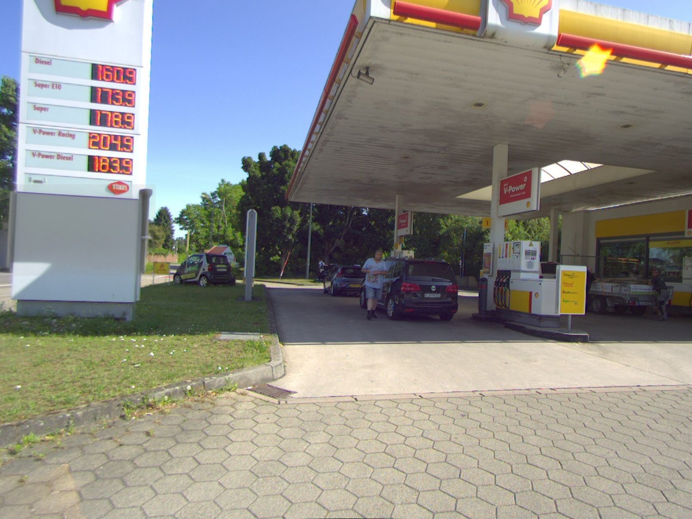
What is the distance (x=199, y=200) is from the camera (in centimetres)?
5866

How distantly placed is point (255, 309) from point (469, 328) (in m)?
5.03

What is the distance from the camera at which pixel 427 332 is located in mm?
8745

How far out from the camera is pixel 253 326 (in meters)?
7.79

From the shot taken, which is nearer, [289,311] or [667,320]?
[289,311]

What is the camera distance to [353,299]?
15601 millimetres

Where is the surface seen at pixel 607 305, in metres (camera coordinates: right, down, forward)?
(8.97, 1.51, 14.44)

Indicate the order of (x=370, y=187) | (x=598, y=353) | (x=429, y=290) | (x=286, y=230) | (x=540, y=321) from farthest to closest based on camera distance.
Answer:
1. (x=286, y=230)
2. (x=370, y=187)
3. (x=429, y=290)
4. (x=540, y=321)
5. (x=598, y=353)

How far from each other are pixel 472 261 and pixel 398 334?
27.3m

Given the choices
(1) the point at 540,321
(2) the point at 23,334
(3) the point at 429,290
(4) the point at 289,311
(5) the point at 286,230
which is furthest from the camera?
(5) the point at 286,230

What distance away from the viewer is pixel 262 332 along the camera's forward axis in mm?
7327

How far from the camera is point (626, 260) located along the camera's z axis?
70.3 feet

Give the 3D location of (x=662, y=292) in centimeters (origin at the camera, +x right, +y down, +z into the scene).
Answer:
(1024, 103, 1355)

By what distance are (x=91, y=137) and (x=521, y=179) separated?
948 cm

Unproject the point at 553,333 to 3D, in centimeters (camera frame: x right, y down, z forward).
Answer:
(434, 148, 881)

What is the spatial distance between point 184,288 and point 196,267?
330cm

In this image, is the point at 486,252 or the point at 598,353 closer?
the point at 598,353

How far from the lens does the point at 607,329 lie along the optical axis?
10044 millimetres

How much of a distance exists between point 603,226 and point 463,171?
9.47 m

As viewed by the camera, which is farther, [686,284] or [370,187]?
[370,187]

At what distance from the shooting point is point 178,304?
10.9m

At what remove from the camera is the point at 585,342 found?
8169 mm

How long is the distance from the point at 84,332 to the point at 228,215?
5162 cm
